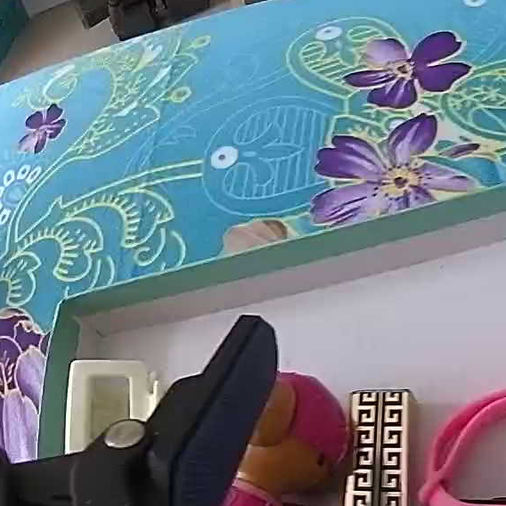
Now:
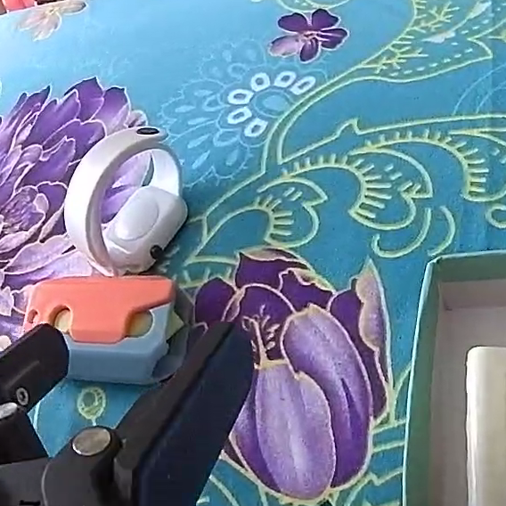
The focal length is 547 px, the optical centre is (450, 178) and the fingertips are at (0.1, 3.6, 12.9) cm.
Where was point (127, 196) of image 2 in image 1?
out of view
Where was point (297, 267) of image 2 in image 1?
[24, 319]
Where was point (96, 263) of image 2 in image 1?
out of view
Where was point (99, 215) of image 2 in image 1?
out of view
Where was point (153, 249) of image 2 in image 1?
out of view
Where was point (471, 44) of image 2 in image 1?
[147, 110]
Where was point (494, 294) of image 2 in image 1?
[122, 320]
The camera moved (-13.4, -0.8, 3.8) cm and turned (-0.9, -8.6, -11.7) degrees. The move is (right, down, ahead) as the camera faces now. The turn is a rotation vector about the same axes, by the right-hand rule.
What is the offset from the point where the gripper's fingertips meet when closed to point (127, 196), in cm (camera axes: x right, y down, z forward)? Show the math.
In image 1: out of view, so can't triangulate
Depth ~ 22.7 cm
Right of the camera ~ -15.3 cm
Down from the camera ~ 0.8 cm
Offset = (right, down, depth) - fingertips = (-15.3, 0.8, 22.7) - (0.1, 3.6, 12.9) = (-15.4, -2.8, 9.8) cm
Is that point where the fingertips would close? no
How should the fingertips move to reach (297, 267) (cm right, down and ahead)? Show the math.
In image 1: (24, 319)
Lens distortion: too large to triangulate
Depth ~ 20.4 cm
Right of the camera ~ -5.9 cm
Down from the camera ~ 3.4 cm
Offset = (right, down, depth) - fingertips = (-5.9, 3.4, 20.4) - (0.1, 3.6, 12.9) = (-6.0, -0.2, 7.5) cm
Is that point where the fingertips would close? no
